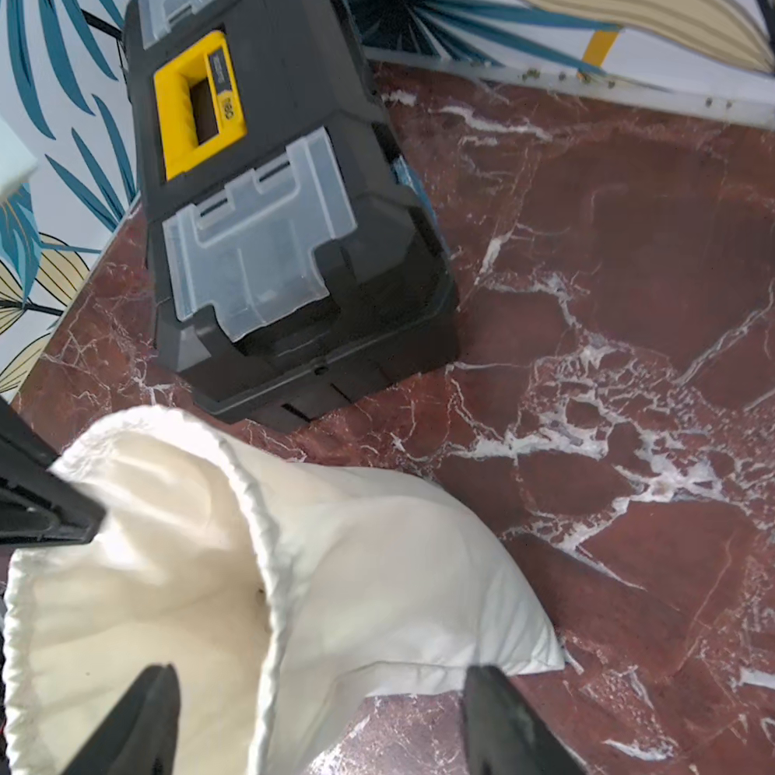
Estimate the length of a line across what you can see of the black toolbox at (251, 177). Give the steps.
True span ≈ 18.3 cm
Edge pixels: (146, 221), (388, 122)
Apparent span = √((388 - 146)² + (221 - 122)²) = 261 px
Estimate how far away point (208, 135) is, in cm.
41.1
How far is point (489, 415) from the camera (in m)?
0.42
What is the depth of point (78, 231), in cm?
73.2
